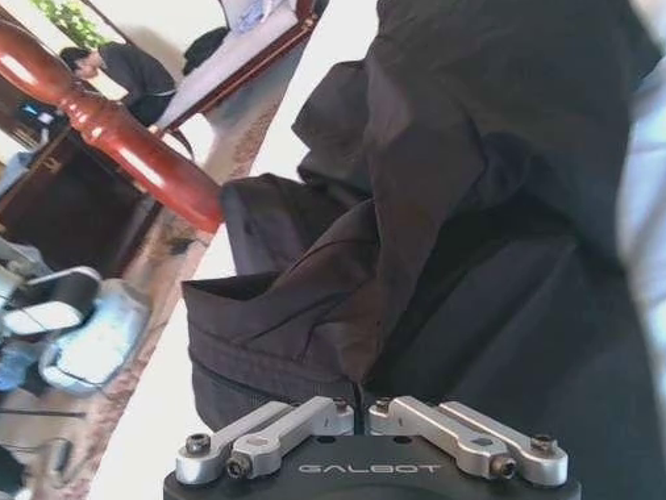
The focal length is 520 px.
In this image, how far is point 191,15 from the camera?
160.93 inches

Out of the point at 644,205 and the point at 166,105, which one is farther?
the point at 166,105

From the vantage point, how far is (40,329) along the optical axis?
2.338 metres

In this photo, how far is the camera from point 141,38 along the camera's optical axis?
437.5 centimetres

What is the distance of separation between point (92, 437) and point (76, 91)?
1.867 m

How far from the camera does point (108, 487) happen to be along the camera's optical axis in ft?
1.892

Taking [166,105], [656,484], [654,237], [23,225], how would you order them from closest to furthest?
[656,484] → [654,237] → [23,225] → [166,105]

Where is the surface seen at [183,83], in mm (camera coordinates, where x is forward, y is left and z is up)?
(3941, 1134, 1262)

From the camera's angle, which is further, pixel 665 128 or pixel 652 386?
pixel 665 128

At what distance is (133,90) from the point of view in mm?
3740

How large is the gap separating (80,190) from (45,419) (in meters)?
1.443

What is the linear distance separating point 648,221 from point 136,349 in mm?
2429

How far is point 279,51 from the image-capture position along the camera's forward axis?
3.382 meters

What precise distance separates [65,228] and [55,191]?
238 mm

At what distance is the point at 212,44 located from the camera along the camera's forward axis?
403.2 cm

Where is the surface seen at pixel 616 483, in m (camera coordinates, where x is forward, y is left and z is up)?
(0.238, -0.134, -0.110)

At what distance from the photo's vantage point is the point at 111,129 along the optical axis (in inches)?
34.36

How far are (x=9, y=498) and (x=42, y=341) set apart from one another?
754 millimetres

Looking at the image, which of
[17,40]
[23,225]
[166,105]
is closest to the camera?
[17,40]

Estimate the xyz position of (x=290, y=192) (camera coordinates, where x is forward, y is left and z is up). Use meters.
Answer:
(0.408, 0.034, 0.045)

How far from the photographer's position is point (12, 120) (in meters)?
4.465

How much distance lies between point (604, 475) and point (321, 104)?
396mm

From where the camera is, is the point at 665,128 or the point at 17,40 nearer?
the point at 665,128
